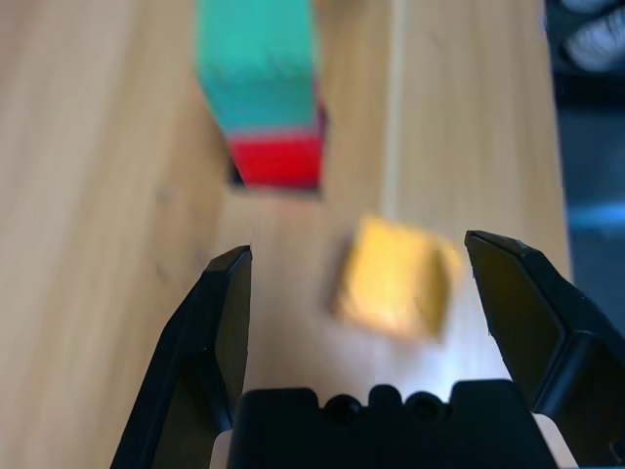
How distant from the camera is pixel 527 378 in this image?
86mm

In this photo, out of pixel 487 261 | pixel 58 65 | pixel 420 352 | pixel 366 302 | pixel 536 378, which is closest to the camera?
pixel 536 378

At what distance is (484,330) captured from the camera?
0.19 meters

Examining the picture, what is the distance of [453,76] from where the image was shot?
0.22m

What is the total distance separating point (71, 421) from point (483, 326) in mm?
197

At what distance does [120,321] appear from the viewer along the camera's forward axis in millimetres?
190

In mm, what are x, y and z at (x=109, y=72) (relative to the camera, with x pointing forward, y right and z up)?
(230, -121, 96)

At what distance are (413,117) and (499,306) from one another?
14.3cm

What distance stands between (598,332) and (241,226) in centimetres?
16.1

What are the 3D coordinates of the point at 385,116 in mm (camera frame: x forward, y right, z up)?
(219, 40, 66)

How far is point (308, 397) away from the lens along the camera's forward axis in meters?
0.06

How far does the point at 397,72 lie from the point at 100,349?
0.712 feet

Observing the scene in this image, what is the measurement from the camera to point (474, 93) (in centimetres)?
22.2

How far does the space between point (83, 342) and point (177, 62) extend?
0.17 meters

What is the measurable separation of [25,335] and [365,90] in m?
0.22

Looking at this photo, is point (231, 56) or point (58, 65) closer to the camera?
point (231, 56)

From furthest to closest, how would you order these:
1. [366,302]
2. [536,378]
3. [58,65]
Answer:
[58,65] > [366,302] > [536,378]

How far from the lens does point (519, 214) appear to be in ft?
0.66

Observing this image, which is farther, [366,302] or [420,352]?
[420,352]

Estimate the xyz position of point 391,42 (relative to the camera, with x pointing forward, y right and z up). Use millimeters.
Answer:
(231, 46, 115)

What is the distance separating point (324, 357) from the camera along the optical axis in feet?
0.60

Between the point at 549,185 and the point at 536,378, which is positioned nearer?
the point at 536,378

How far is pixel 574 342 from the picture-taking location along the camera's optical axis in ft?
0.24
